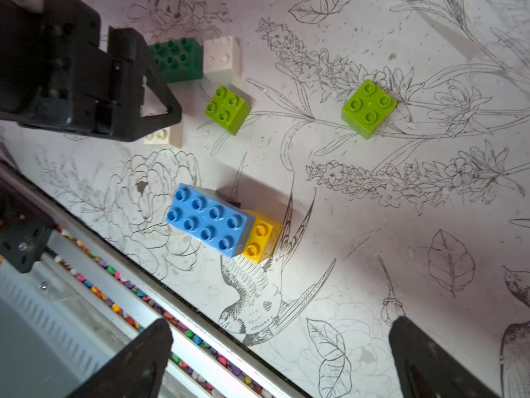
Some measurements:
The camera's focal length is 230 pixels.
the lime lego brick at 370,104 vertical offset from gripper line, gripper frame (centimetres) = 6.9 up
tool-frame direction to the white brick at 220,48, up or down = up
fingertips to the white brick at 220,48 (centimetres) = 23.9
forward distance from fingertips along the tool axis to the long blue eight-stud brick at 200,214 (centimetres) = 9.1
